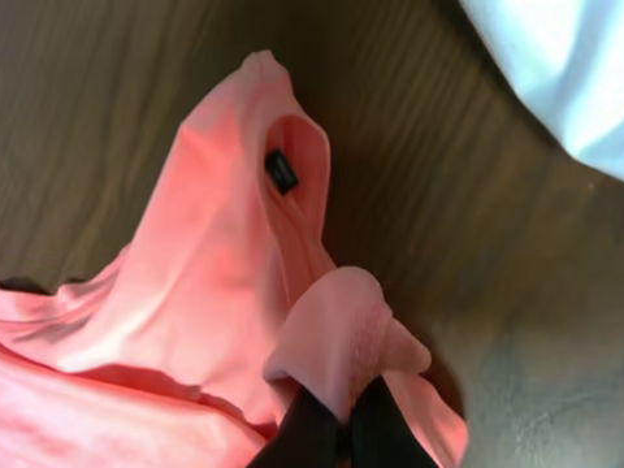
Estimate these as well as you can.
- Is it the point at x=96, y=384 or the point at x=562, y=24 that's closer to the camera?
- The point at x=562, y=24.
- Which one is less deep in the scene, the point at x=126, y=109 or the point at x=252, y=161?
- The point at x=252, y=161.
- How far from the point at x=376, y=268 is the point at x=126, y=109?
- 15.4 centimeters.
- Depth of the point at x=376, y=268 from the viewer?
- 16.5 centimeters.
